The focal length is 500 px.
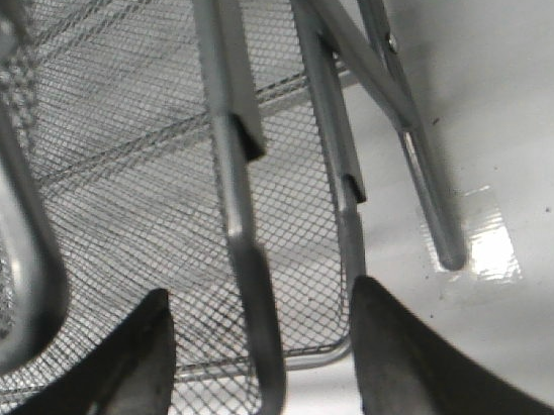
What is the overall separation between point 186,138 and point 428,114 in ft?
0.401

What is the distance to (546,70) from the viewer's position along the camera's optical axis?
0.194 meters

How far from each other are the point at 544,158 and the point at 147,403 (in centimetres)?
16.8

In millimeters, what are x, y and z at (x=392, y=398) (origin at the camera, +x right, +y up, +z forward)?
(20, -33, 89)

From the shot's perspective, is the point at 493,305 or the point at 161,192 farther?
the point at 161,192

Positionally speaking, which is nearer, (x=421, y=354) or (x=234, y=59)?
(x=421, y=354)

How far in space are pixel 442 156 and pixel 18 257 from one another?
18.0cm

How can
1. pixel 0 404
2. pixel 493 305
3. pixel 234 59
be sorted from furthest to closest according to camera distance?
pixel 0 404 → pixel 493 305 → pixel 234 59

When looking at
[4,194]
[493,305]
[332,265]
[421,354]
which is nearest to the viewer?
[4,194]

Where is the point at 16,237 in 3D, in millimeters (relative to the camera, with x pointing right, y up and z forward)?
(-32, -4, 61)

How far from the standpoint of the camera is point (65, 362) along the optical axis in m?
0.258

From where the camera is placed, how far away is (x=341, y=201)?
15.1cm

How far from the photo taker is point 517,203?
0.195 m

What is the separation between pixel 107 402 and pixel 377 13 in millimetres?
192

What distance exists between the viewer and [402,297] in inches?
8.34

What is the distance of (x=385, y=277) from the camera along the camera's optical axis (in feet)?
0.708

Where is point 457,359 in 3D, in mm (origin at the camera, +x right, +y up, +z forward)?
(28, -24, 81)

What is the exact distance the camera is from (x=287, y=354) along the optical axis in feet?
0.605

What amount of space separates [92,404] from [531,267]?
17.0 centimetres

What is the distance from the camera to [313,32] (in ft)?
0.511

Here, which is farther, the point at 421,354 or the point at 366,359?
the point at 366,359

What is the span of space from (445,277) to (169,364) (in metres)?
0.133

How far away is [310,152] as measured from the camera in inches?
9.29
